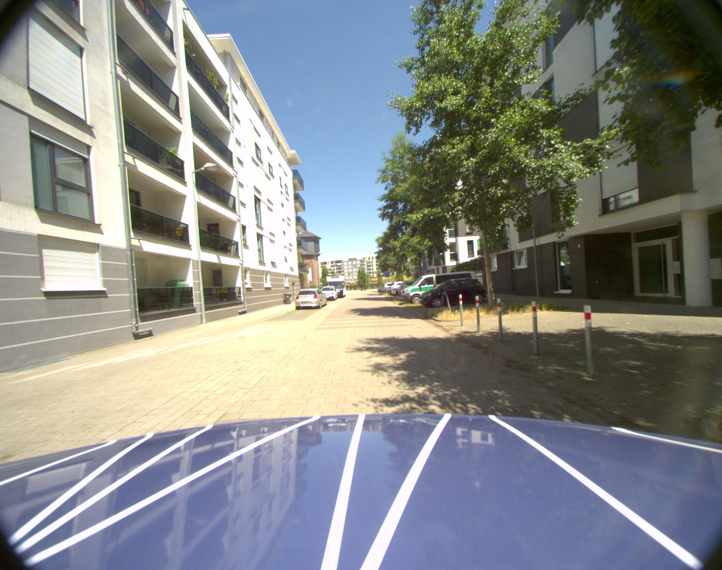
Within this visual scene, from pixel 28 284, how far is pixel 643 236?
21.8m

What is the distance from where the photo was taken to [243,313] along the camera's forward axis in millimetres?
16005

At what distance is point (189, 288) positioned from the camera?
37.1 feet

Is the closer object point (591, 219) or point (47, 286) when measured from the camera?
point (47, 286)

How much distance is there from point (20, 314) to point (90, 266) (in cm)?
200

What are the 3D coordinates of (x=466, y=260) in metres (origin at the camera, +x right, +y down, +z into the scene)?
(12.48, -3.25, 30.33)

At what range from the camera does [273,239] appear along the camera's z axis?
2242 centimetres

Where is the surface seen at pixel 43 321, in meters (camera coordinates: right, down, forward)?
(-7.54, 0.78, 5.99)

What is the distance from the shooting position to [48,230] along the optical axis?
6.22 meters

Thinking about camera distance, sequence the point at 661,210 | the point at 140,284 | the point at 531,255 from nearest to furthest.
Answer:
the point at 661,210, the point at 140,284, the point at 531,255

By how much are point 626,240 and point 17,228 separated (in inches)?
823

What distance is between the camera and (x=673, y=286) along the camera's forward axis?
10.3 metres

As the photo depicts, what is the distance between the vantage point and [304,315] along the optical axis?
48.2 feet

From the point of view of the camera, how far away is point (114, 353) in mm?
7190

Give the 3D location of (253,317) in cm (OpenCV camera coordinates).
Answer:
(-622, 172, 1441)

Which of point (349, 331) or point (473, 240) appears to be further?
point (473, 240)

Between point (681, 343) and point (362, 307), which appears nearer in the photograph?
point (681, 343)

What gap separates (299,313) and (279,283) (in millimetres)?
8753

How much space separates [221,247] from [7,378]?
11.6 metres

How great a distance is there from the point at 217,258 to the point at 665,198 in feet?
59.9

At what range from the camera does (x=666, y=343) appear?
507 centimetres

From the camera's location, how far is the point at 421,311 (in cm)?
1381

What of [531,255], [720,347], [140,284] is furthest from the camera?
[531,255]
